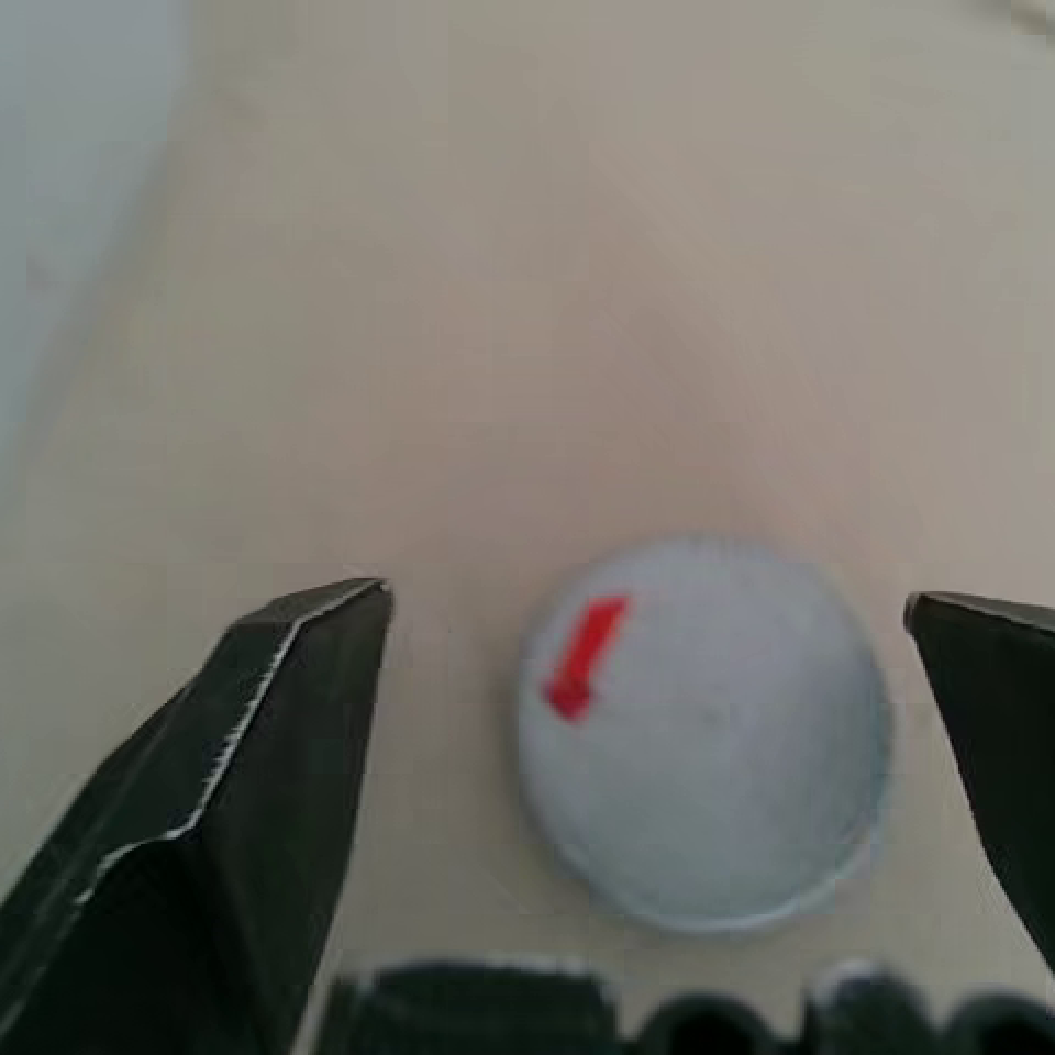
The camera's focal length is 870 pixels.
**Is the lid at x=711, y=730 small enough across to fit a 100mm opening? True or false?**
true

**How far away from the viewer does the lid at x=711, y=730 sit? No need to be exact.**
Somewhere near 11cm.

